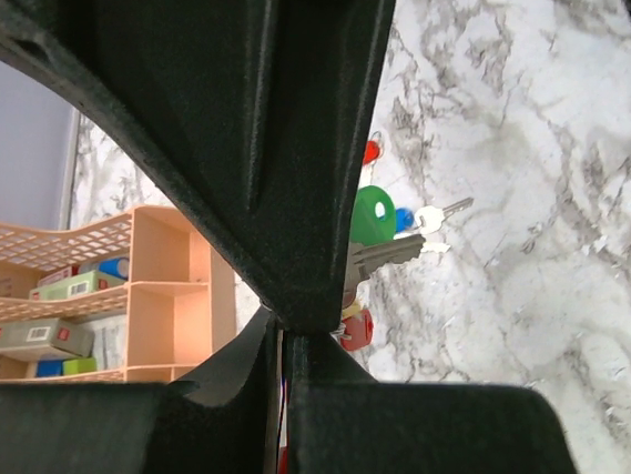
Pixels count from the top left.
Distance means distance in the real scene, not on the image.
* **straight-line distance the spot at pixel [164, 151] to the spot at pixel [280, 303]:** 41 mm
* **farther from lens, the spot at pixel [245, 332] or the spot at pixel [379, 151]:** The spot at pixel [379, 151]
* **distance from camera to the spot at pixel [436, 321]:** 374 mm
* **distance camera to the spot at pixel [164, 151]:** 83 mm
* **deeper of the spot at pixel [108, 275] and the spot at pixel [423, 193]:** The spot at pixel [108, 275]
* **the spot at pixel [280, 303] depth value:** 99 mm
